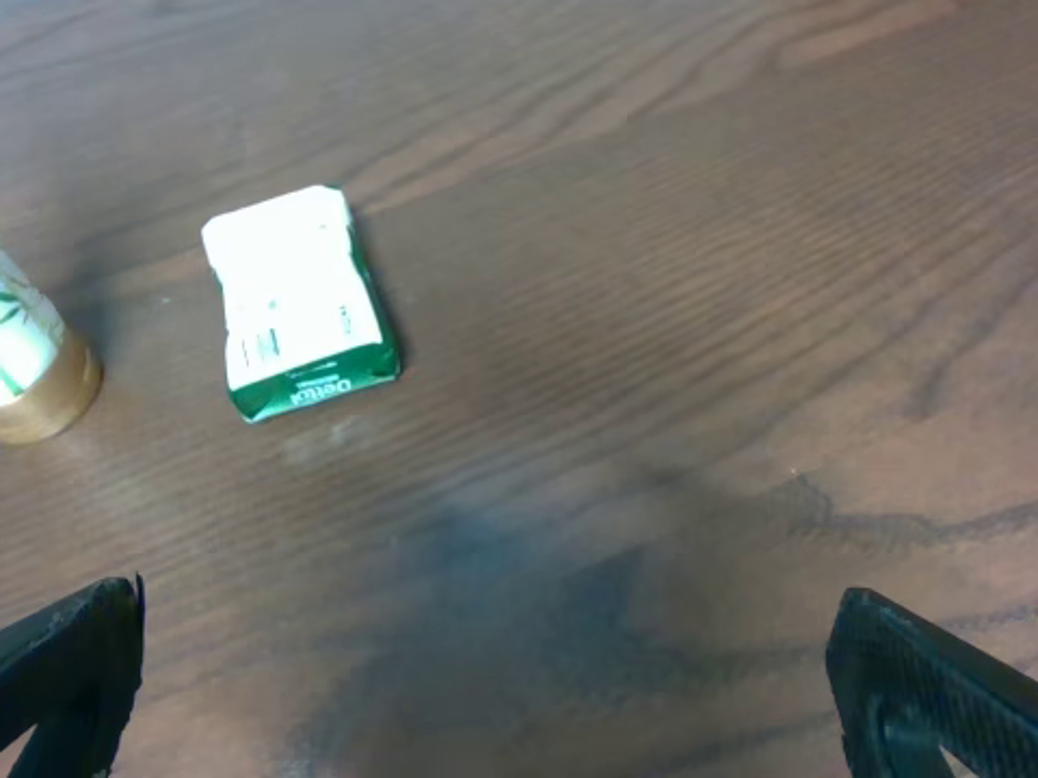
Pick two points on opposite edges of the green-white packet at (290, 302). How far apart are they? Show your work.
Actual size ≈ 5.2 cm
Edge pixels: (226, 322), (368, 278)
Size in pixels = √((368 − 226)² + (322 − 278)²) = 149 px
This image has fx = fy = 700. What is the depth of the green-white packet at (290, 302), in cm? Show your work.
Distance = focal length × actual size ÷ size in pixels = 700 × 5.2 ÷ 149 = 24.4 cm
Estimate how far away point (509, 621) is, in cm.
20.1
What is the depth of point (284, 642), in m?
0.20
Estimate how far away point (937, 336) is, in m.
0.24
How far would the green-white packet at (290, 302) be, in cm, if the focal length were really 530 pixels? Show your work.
Distance = focal length × actual size ÷ size in pixels = 530 × 5.2 ÷ 149 = 18.5 cm
